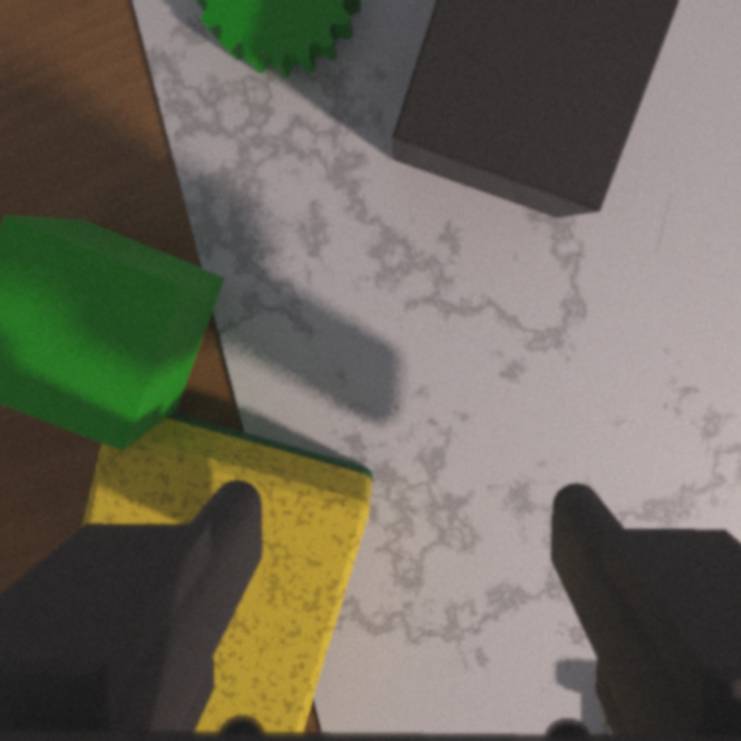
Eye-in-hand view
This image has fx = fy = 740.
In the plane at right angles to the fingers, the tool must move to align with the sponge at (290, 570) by one inch to the left and one inch down.
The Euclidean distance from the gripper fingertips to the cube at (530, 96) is four inches.
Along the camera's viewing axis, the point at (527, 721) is nine inches out.
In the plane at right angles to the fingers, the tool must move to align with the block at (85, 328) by three inches to the left and two inches up.
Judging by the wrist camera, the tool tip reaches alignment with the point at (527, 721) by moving down.
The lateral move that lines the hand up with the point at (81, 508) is four inches to the left.
